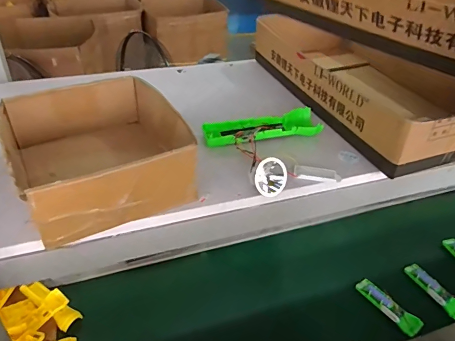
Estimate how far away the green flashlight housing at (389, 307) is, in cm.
95.1
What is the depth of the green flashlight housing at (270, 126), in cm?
53.7
